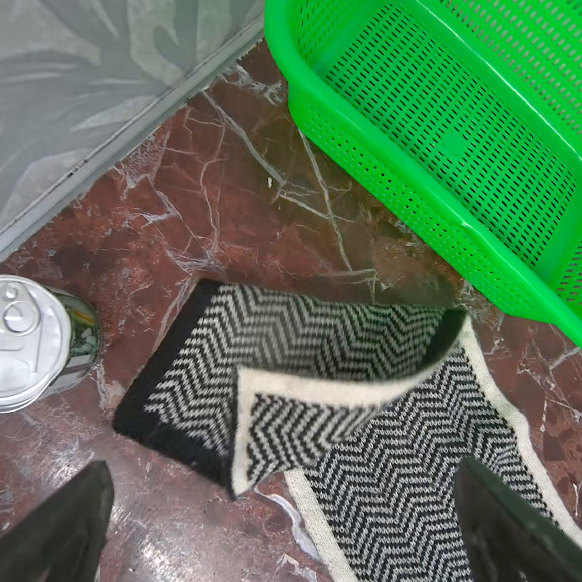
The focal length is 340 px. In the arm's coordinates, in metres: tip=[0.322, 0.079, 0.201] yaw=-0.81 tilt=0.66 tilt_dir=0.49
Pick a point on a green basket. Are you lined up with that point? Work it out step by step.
Green basket: pixel (515, 109)
Going straight down, the gripper lands at: (234, 392)
Error right in the picture ≈ 0.293 m
Error up in the picture ≈ 0.268 m
Picture right, in the arm's axes = (cos(yaw), sin(yaw)) = (cos(-0.81), sin(-0.81)) = (0.689, -0.724)
Picture up, in the arm's axes = (-sin(yaw), cos(yaw)) = (0.724, 0.689)
Move = error right × picture right + error up × picture up = 0.293 × (0.689, -0.724) + 0.268 × (0.724, 0.689) = (0.396, -0.027) m
New position = tip + move = (0.322, 0.079) + (0.396, -0.027) = (0.718, 0.052) m
Distance to move = √(0.396² + (-0.027)²) = 0.397 m
Lined up (within 0.02 m)? 0.397 ≥ 0.02, so no
